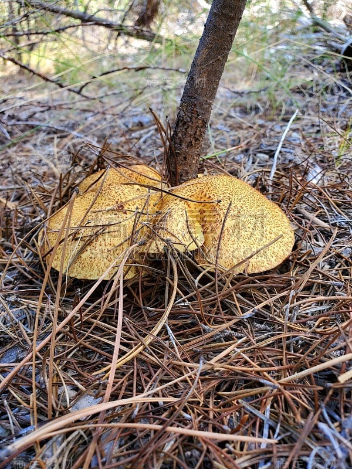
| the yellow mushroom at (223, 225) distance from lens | 24.8 cm. |
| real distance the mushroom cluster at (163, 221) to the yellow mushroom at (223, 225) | 3.8 cm. |
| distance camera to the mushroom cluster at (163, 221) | 25.7 cm. |
